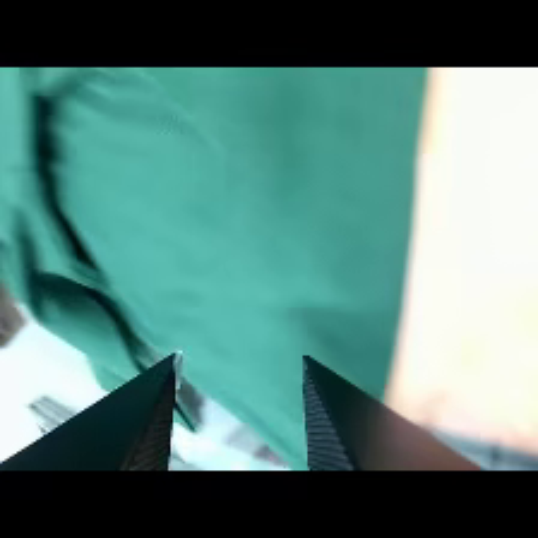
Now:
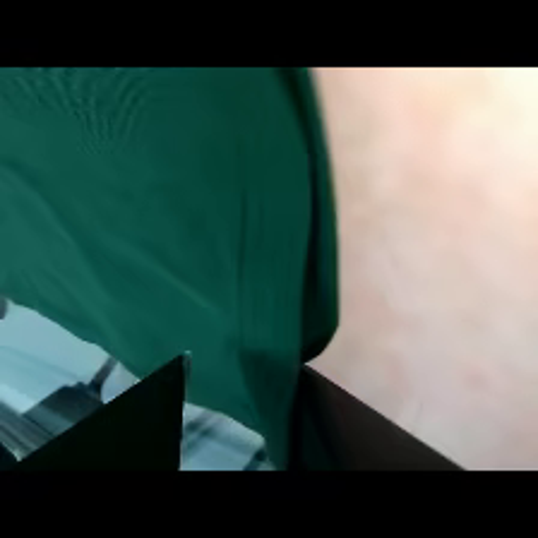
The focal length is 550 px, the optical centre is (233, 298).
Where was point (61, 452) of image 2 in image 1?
on the gripper
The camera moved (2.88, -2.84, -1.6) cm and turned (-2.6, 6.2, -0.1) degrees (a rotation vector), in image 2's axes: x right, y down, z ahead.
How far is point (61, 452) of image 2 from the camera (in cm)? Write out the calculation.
Same point in image 1: it moves with the camera, so can't triangulate
Estimated depth ~ 14.3 cm
